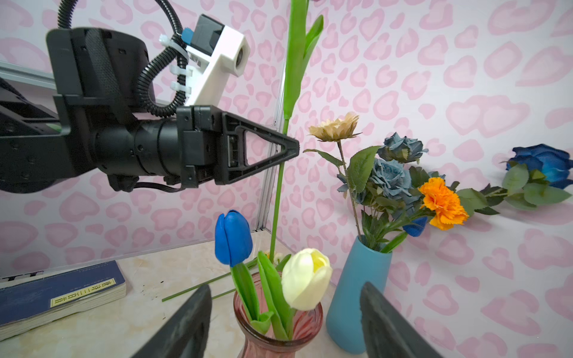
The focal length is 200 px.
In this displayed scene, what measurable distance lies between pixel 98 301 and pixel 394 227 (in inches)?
23.05

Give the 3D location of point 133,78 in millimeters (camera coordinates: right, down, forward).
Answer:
(-141, -88, 186)

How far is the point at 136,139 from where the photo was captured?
189 millimetres

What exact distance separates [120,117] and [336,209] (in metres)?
0.574

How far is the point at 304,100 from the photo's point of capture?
754 millimetres

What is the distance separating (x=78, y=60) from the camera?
0.171 metres

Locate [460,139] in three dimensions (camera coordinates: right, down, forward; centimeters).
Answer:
(37.6, -8.1, 42.8)

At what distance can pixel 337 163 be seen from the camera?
1.306 feet

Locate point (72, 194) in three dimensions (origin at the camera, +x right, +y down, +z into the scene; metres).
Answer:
(-0.539, 0.035, 0.506)

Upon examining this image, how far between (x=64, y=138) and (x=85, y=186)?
483 mm

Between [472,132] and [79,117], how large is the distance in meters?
0.624

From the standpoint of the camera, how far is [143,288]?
1.506 ft

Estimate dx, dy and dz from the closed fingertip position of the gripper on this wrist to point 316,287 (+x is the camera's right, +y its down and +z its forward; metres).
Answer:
(0.021, 0.013, 0.033)

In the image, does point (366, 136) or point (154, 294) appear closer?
point (154, 294)

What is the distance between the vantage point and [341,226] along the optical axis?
0.626m

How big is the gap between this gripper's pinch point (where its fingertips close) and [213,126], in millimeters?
134

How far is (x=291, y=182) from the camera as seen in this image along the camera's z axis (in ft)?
2.605

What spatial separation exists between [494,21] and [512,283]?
474mm

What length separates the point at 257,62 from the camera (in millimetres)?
721

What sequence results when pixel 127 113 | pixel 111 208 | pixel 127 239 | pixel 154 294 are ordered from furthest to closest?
pixel 127 239
pixel 111 208
pixel 154 294
pixel 127 113

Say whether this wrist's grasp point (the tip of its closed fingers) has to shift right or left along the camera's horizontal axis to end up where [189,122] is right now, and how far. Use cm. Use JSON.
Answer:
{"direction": "left", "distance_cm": 7.6}

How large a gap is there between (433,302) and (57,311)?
29.60 inches

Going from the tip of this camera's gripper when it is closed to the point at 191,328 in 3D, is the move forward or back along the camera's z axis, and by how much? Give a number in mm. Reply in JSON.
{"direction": "back", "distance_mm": 21}

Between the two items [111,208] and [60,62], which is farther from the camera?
[111,208]

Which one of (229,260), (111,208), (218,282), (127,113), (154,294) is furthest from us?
(111,208)

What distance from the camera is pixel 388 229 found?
35.9 cm

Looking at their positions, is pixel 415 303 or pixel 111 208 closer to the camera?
pixel 415 303
